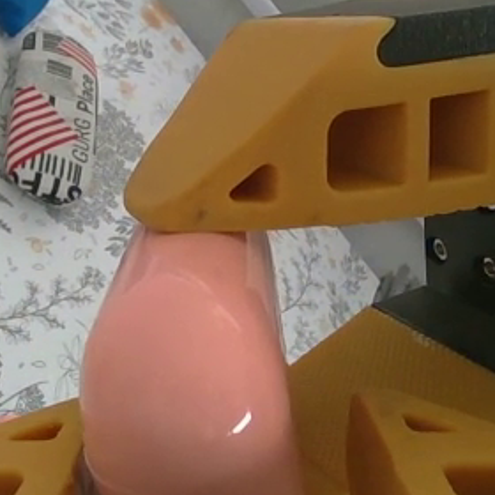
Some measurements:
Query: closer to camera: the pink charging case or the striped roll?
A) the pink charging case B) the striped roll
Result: A
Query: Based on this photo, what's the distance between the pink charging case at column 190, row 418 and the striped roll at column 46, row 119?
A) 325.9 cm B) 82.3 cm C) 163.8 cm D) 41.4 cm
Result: D
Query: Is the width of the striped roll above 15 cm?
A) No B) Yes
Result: A
